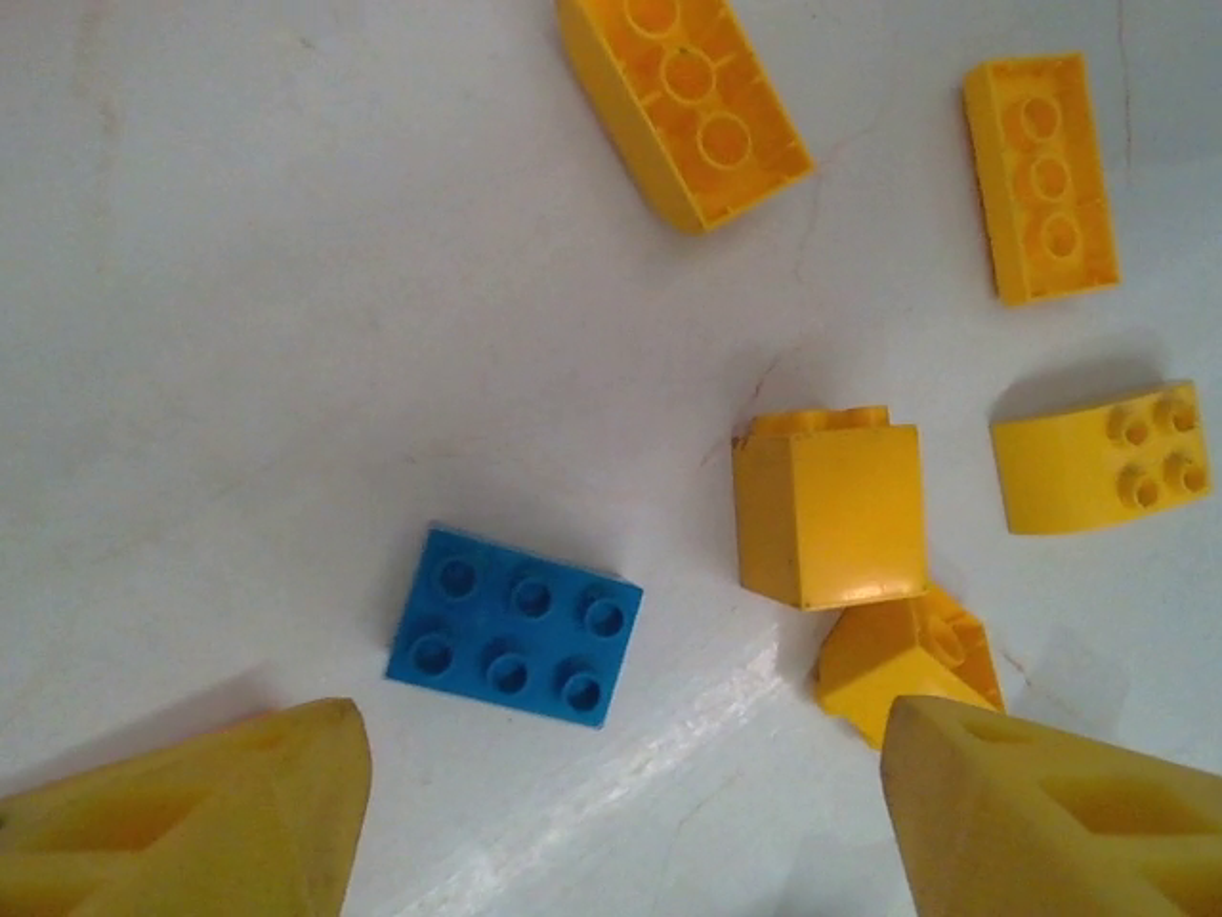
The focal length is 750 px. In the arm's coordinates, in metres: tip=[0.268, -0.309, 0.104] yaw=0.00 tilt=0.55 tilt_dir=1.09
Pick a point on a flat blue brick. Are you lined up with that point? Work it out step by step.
Flat blue brick: pixel (512, 627)
Spot straight below the gripper: (538, 637)
Error right in the image ≈ -0.005 m
Error up in the image ≈ 0.002 m
Image right, in the arm's axes = (cos(yaw), sin(yaw)) = (cos(0.00), sin(0.00)) = (1.000, 0.000)
Image up, in the arm's axes = (-sin(yaw), cos(yaw)) = (0.000, 1.000)
Move = error right · image right + error up · image up = -0.005 · (1.000, 0.000) + 0.002 · (0.000, 1.000) = (-0.005, 0.002) m
New position = tip + move = (0.268, -0.309) + (-0.005, 0.002) = (0.263, -0.307) m
Distance to move = √((-0.005)² + 0.002²) = 0.005 m
Lined up (within 0.02 m)? 0.005 < 0.02, so yes
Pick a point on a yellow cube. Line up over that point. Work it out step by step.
Yellow cube: pixel (825, 511)
Spot straight below the gripper: (538, 637)
Error right in the image ≈ 0.060 m
Error up in the image ≈ 0.025 m
Image right, in the arm's axes = (cos(yaw), sin(yaw)) = (cos(0.00), sin(0.00)) = (1.000, 0.000)
Image up, in the arm's axes = (-sin(yaw), cos(yaw)) = (0.000, 1.000)
Move = error right · image right + error up · image up = 0.060 · (1.000, 0.000) + 0.025 · (0.000, 1.000) = (0.060, 0.025) m
New position = tip + move = (0.268, -0.309) + (0.060, 0.025) = (0.328, -0.284) m
Distance to move = √(0.060² + 0.025²) = 0.065 m
Lined up before the move (within 0.02 m)? 0.065 ≥ 0.02, so no
